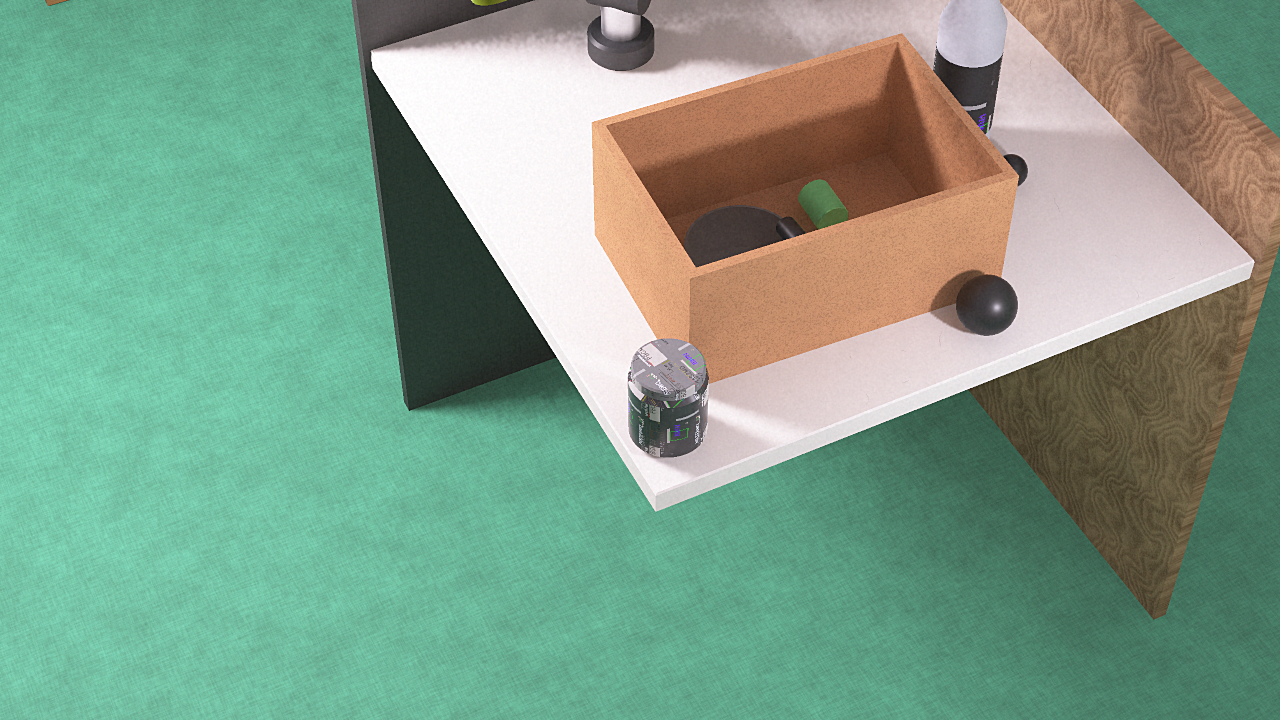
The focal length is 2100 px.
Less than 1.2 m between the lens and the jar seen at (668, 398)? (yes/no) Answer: No
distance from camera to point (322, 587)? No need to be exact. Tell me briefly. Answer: Looks like 2.9 m.
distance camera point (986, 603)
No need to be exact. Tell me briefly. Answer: About 2.9 m.
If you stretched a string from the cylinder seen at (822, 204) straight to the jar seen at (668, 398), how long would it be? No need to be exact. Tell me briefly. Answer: That's roughly 0.4 m.
